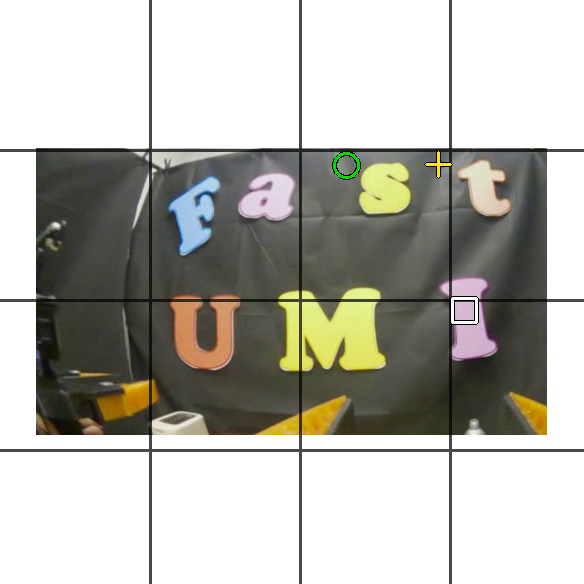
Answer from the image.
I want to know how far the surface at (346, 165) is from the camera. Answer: 105.8 cm
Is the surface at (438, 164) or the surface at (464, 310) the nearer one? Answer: the surface at (464, 310)
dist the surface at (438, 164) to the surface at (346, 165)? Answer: 36.4 cm
